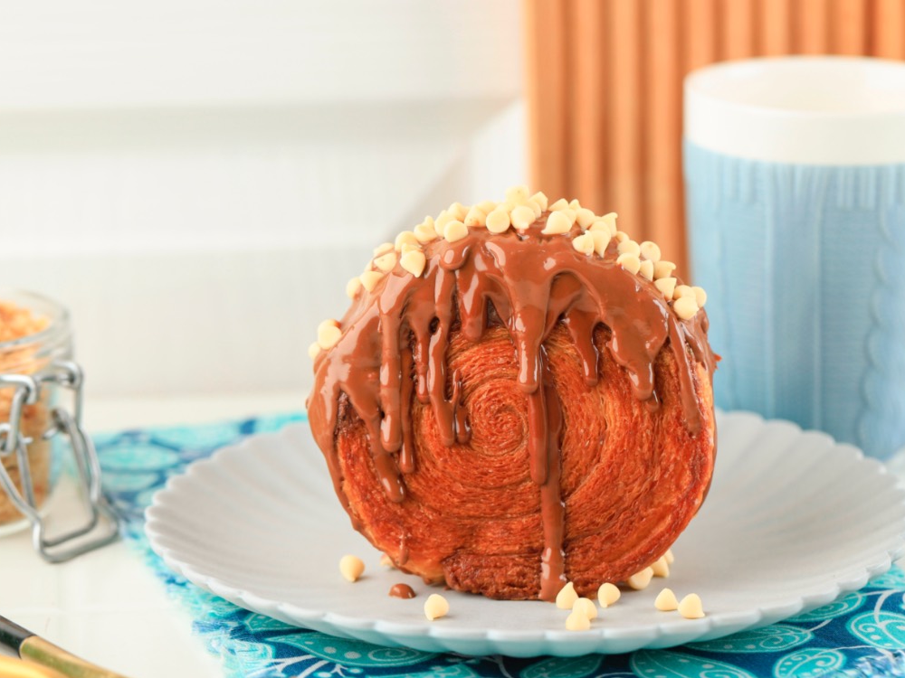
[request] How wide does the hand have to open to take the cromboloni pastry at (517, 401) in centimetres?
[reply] 10.2
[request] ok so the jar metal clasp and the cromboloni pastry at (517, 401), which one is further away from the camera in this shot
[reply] jar metal clasp
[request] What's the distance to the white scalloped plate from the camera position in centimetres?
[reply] 53.4
